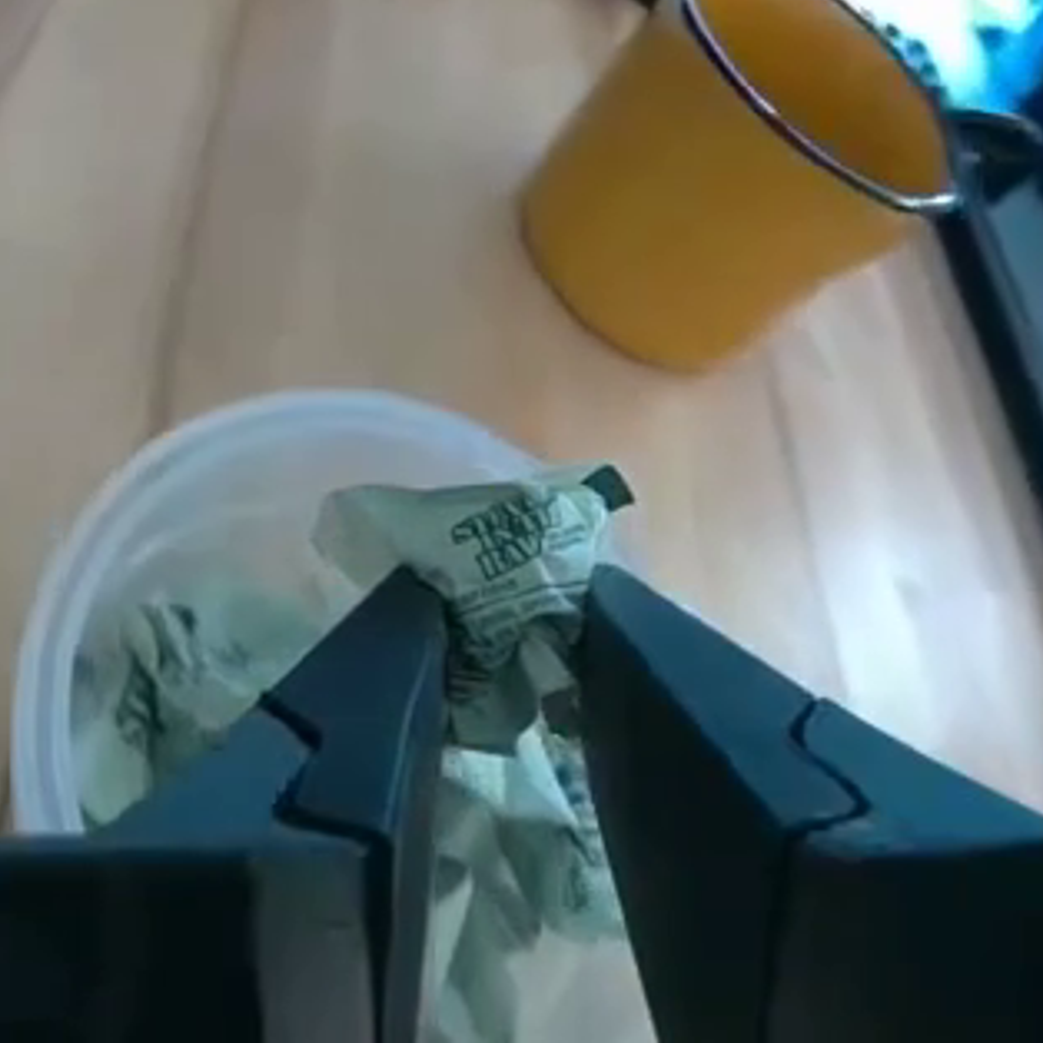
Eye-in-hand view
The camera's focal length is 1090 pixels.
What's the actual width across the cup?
Roughly 0.095 m
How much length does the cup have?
Roughly 0.133 m
